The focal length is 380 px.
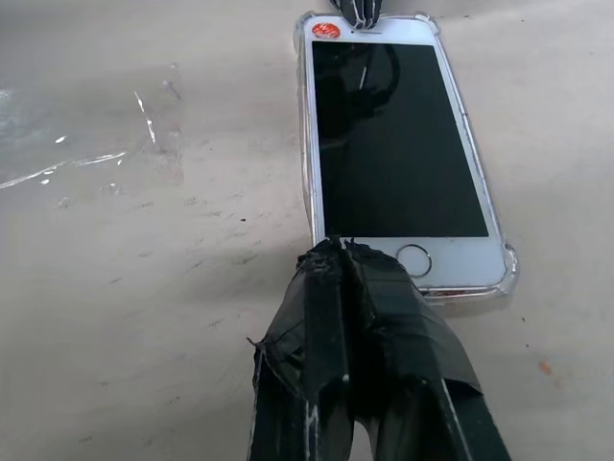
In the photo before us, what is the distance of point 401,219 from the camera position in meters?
0.124

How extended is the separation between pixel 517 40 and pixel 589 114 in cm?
4.4

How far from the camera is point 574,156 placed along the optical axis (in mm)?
139

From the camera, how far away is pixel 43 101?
5.80 inches

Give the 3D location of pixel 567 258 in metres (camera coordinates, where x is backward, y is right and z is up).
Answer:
(-0.123, 0.087, -0.009)

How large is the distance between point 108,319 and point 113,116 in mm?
79

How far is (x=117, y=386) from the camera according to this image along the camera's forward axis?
106 mm

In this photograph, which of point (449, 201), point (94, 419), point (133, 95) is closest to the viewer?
point (94, 419)

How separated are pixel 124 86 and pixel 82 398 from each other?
0.376 feet

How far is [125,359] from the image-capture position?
0.109 m

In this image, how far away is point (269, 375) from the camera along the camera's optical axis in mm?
60

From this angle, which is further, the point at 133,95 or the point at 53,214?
the point at 133,95

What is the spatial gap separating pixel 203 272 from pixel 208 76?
0.272 ft

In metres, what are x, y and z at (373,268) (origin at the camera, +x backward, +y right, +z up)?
(-0.079, 0.015, -0.008)

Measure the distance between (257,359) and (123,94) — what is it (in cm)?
12.9

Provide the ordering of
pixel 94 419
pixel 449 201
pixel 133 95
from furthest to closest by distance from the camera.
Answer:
pixel 133 95, pixel 449 201, pixel 94 419

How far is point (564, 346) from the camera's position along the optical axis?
0.367ft

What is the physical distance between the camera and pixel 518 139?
0.464ft

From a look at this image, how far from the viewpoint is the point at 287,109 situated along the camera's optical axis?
0.481 ft

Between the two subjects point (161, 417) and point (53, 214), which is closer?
point (161, 417)

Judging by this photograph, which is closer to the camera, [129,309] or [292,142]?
[129,309]

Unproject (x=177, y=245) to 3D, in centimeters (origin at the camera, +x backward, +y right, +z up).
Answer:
(-12.4, -4.1, -0.5)

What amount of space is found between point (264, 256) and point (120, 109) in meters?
0.084
